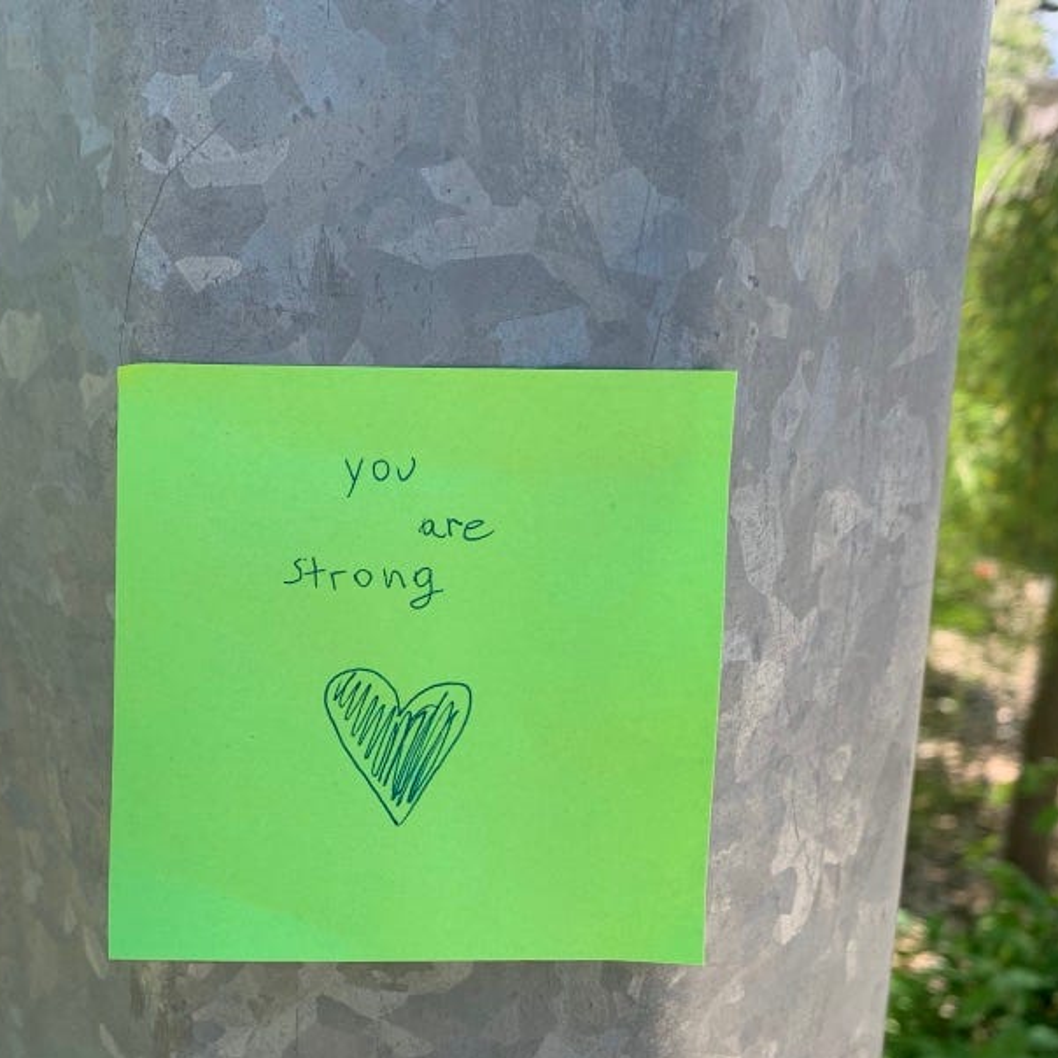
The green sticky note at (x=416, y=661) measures 8 cm across.
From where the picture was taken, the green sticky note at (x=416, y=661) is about 27 cm away.
